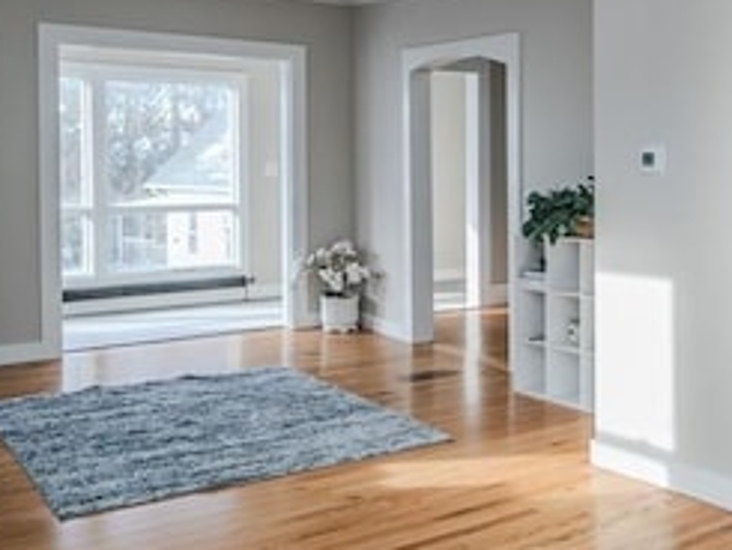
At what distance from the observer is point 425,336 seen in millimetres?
7548

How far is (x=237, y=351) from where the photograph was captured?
24.2 feet

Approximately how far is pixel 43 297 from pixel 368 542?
4.21m

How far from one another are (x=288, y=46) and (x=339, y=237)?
1539mm

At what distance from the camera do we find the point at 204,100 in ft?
34.5

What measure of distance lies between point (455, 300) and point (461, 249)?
1046mm

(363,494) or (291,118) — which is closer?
(363,494)

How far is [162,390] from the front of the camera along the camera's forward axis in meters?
6.15

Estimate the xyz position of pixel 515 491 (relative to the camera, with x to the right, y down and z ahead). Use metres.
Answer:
(0.61, 0.87, 4.09)

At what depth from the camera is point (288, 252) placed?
26.5ft

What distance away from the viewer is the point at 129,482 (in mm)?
4481

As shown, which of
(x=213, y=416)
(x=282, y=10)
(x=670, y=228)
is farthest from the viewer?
(x=282, y=10)

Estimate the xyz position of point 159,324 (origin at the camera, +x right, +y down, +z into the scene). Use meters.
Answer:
(-1.63, 0.38, 8.92)

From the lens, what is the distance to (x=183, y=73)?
10.4 m

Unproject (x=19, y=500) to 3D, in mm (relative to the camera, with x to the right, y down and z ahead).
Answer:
(-1300, 861, 4383)

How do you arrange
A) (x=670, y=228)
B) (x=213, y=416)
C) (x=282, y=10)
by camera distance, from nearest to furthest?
(x=670, y=228) < (x=213, y=416) < (x=282, y=10)

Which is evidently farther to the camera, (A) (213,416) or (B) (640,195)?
(A) (213,416)

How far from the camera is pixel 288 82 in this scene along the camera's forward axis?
794 cm

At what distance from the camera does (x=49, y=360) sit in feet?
23.7

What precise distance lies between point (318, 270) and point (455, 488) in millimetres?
4105

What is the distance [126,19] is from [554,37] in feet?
9.94

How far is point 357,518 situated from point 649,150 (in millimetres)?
1814
